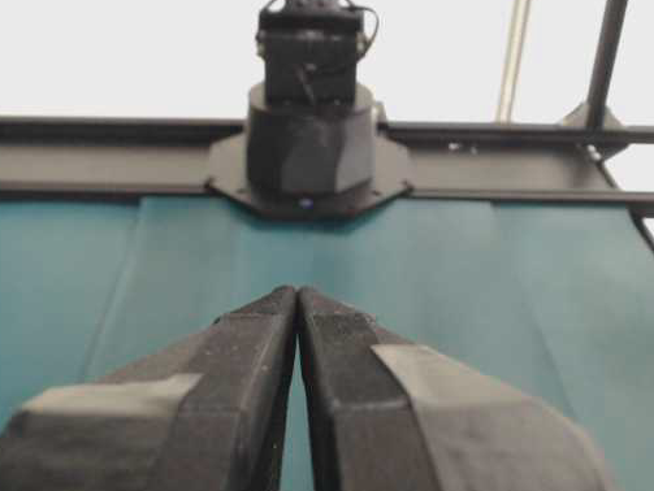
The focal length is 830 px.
[INFO] depth at the spot at pixel (144, 126) (millimeters): 910
[INFO] distance camera to the spot at pixel (393, 150) (millimeters): 858
[INFO] closer to camera (the spot at pixel (639, 411) vs the spot at pixel (346, 260)): spot at pixel (639, 411)
[INFO] dist the spot at pixel (510, 302) to the spot at pixel (393, 150) (millimeters): 272
[INFO] the spot at pixel (510, 302) distance from viewpoint (millimeters): 638
[INFO] the spot at pixel (27, 356) distance from the spot at pixel (144, 126) (millimeters): 396
[INFO] the spot at pixel (27, 356) vs the spot at pixel (300, 266) nearer: spot at pixel (27, 356)
